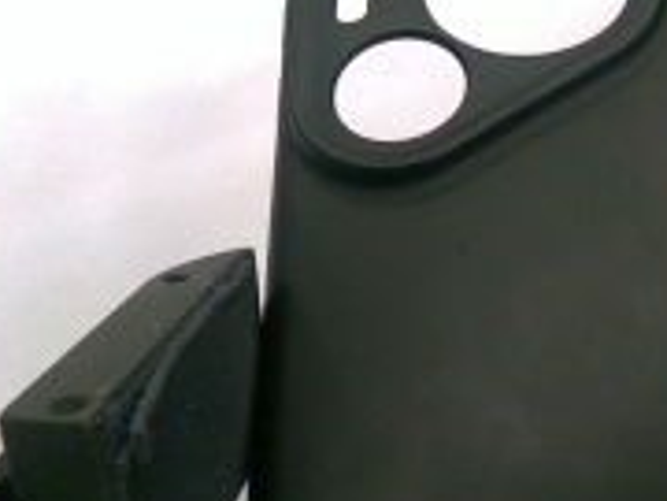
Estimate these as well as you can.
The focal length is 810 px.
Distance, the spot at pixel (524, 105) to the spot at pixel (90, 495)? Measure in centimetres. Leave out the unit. 6.6
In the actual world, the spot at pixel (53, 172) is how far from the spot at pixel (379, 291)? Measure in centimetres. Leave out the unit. 13.7
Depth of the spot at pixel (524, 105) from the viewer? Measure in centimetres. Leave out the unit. 10.1
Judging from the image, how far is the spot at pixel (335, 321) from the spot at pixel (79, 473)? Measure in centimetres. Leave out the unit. 3.7
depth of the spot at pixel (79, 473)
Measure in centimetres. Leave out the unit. 6.8
